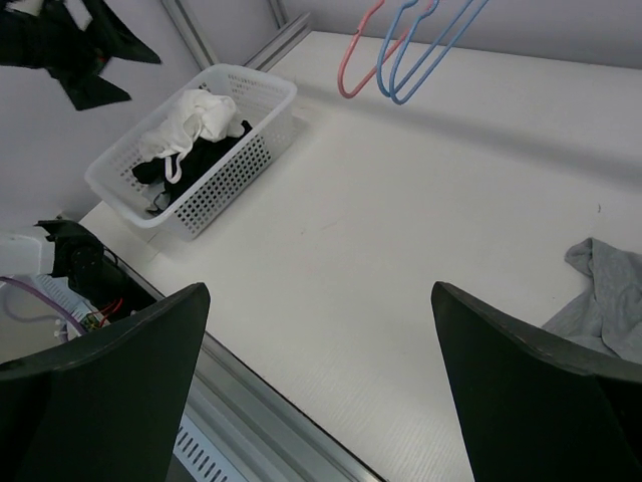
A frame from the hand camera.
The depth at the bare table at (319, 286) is 55 centimeters.
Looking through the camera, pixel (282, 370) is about 50 centimeters away.
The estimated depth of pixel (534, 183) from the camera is 55 centimeters.
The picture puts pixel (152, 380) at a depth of 10 centimeters.
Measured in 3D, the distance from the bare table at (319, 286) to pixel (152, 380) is 45 centimeters.
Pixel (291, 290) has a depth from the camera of 56 centimeters.
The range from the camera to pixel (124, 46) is 48 centimeters.
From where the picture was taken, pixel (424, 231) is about 55 centimeters away.
